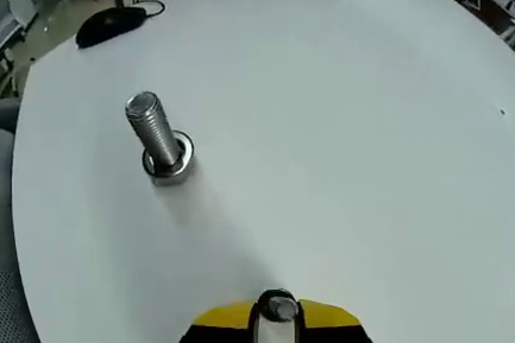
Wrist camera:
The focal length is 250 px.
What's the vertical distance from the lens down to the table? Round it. It's 15 cm up.
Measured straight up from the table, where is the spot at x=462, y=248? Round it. Its height is 0 cm.
